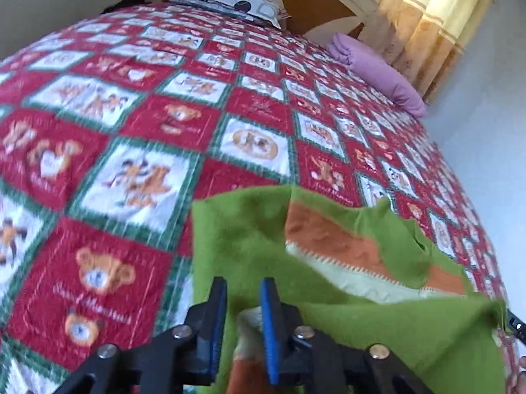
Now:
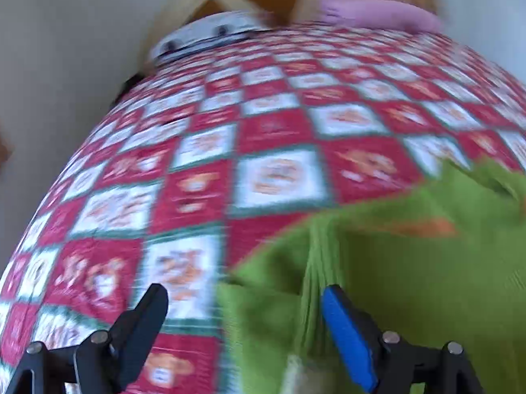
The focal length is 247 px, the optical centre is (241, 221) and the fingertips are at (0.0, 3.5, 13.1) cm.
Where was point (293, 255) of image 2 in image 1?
[264, 206]
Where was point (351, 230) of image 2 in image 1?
[309, 209]
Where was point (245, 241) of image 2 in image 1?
[217, 179]
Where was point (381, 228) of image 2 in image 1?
[329, 220]
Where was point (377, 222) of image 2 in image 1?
[327, 214]
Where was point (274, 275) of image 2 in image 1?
[249, 214]
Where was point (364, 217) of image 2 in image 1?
[319, 205]
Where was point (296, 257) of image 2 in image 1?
[267, 209]
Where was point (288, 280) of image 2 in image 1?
[259, 223]
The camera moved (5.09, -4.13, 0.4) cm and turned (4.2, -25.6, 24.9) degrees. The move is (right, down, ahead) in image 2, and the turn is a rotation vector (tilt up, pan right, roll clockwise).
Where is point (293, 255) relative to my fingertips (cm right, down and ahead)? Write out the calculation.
In image 1: (264, 206)
Lens distortion: small
With the camera's turn undone = (264, 206) rotated by (-4.2, 25.6, -24.9) degrees = (378, 187)
Shift in x = 378 − 293 = 85 px
Pixels from centre = 378 − 241 = 137 px
Depth = (focal length × move right − pixels from centre × move ahead) / shift = (247 × 5.09 − 137 × 0.4) / 85 = (1257.23 − 54.8) / 85 = 1202.43 / 85 = 14.1 cm
Right of the camera = (x − centre x) × depth / focal length = (293 − 241) × 14.1 / 247 = 3.0 cm
Down from the camera = (y − centre y) × depth / focal length = (255 − 221) × 14.1 / 247 = 1.9 cm
Offset = (right, down, depth) − fingertips = (3.0, 1.9, 14.1) − (0.0, 3.5, 13.1) = (3.0, -1.6, 1.0) cm
Is that point where the fingertips would close? maybe
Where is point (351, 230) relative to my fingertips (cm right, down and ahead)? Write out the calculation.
In image 1: (309, 209)
Lens distortion: small
With the camera's turn undone = (309, 209) rotated by (-4.2, 25.6, -24.9) degrees = (439, 164)
Shift in x = 439 − 351 = 88 px
Pixels from centre = 439 − 241 = 198 px
Depth = (focal length × move right − pixels from centre × move ahead) / shift = (247 × 5.09 − 198 × 0.4) / 88 = (1257.23 − 79.2) / 88 = 1178.03 / 88 = 13.4 cm
Right of the camera ≈ 6.4 cm
Down from the camera ≈ 0.5 cm
Offset = (right, down, depth) − fingertips = (6.4, 0.5, 13.4) − (0.0, 3.5, 13.1) = (6.4, -3.0, 0.3) cm
Is that point where the fingertips would close? no
